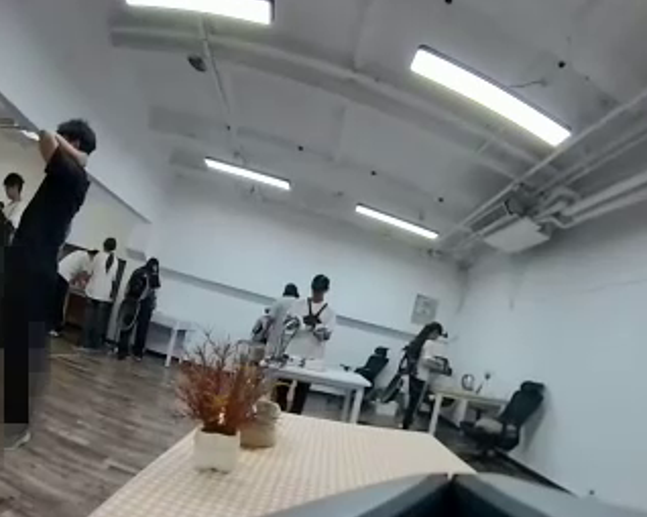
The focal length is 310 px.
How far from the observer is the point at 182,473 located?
1.703 feet

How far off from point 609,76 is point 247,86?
362.8 cm

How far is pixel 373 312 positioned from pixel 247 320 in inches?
82.20

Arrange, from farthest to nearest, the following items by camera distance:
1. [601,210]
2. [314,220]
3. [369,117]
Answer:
[314,220], [369,117], [601,210]

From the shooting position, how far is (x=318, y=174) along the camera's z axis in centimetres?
475.3

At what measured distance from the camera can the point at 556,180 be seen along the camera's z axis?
8.675ft

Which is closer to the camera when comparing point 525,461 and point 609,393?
point 609,393

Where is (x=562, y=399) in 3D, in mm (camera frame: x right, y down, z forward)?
(2248, 1350, 2132)

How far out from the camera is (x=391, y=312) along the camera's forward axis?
522.3 cm

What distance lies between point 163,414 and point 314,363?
5.181 ft

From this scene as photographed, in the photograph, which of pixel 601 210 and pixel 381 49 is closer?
pixel 601 210

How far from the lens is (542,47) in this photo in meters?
1.875

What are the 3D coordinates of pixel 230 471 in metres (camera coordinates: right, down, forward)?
(-0.220, 0.416, 0.567)

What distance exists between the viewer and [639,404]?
1.307 metres

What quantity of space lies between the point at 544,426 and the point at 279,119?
4.731m

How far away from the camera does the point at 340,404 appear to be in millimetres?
4474

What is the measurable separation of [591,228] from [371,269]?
353.1 centimetres

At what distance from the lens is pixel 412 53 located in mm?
2557

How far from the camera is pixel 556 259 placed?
117.70 inches

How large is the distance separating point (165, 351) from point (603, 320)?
6.060 metres

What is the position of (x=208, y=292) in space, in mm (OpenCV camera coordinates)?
(-1889, 501, 5260)

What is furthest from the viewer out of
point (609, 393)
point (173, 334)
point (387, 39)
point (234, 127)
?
point (173, 334)

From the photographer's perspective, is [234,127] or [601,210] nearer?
[601,210]
